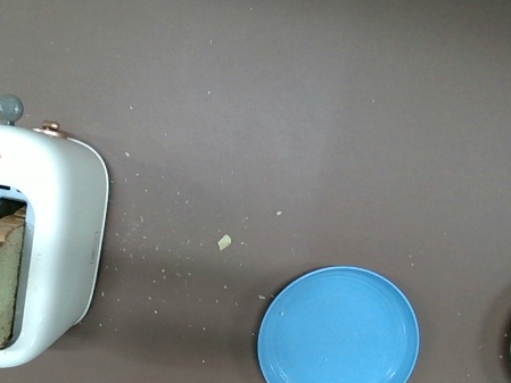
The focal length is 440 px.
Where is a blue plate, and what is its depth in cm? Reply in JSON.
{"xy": [338, 333], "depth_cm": 55.4}
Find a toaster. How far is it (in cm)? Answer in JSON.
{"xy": [5, 168], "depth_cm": 37.1}
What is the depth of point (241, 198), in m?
0.533
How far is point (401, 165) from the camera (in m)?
0.525
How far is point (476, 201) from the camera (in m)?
0.531
